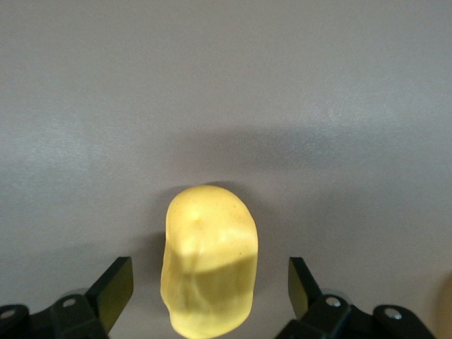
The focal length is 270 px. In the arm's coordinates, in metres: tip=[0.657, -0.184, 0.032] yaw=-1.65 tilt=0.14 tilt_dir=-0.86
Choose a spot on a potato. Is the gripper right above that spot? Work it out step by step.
Potato: pixel (210, 260)
Spot straight below the gripper: (210, 275)
Gap right in the picture ≈ 0.000 m
Gap up in the picture ≈ 0.015 m
Picture right, in the arm's axes = (cos(yaw), sin(yaw)) = (cos(-1.65), sin(-1.65)) = (-0.079, -0.997)
Picture up, in the arm's axes = (-sin(yaw), cos(yaw)) = (0.997, -0.079)
Move = gap right * picture right + gap up * picture up = 0.000 * (-0.079, -0.997) + 0.015 * (0.997, -0.079) = (0.015, -0.001) m
Target = tip + move = (0.657, -0.184) + (0.015, -0.001) = (0.672, -0.185) m
Length of the move = sqrt(0.015^2 + (-0.001)^2) = 0.015 m
Lined up (within 0.02 m)? 0.015 < 0.02, so yes
